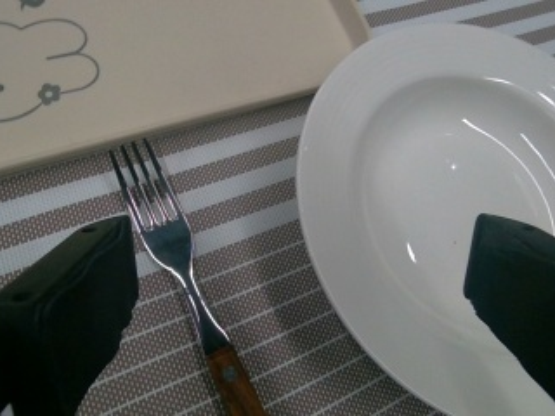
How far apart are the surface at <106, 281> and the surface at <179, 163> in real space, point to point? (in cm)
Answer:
Approx. 12.8 cm
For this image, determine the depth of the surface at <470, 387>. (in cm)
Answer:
Approx. 16.1 cm
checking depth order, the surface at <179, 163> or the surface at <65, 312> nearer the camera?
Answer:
The surface at <65, 312>
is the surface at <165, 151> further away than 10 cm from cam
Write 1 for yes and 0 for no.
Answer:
1
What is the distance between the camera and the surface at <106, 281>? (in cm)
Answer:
Approx. 7.7 cm
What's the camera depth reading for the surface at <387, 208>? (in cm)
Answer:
Approx. 20.6 cm
